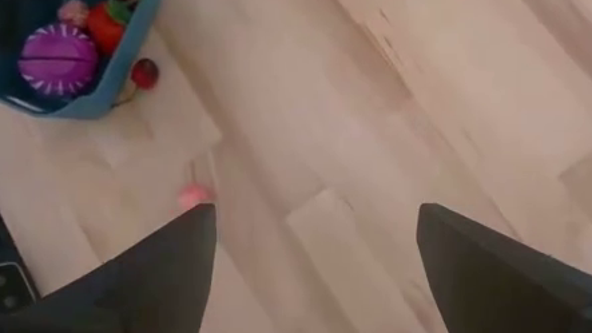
<question>I need to know: is the red berry located at (143, 74) over 82 cm from the camera? Return a boolean.</question>
<answer>False</answer>
<question>At what distance from the camera does the spot at (126, 155) appear (cm)?</question>
<answer>35.3 cm from the camera.</answer>
<question>How far from the red berry located at (143, 74) is the spot at (221, 195) (cm)?</question>
<answer>I get 11.5 cm.</answer>
<question>Need to know if the spot at (453, 289) is further from the camera than the spot at (221, 195). Return a boolean.</question>
<answer>False</answer>
<question>20 cm: is the spot at (354, 244) farther than that from the camera? Return a boolean.</question>
<answer>True</answer>
<question>Tell which is farther away: the spot at (362, 163) or the spot at (165, 236).</question>
<answer>The spot at (362, 163) is further.</answer>
<question>What depth does the camera see the spot at (162, 15) at (cm)?</question>
<answer>Maybe 36.2 cm.</answer>
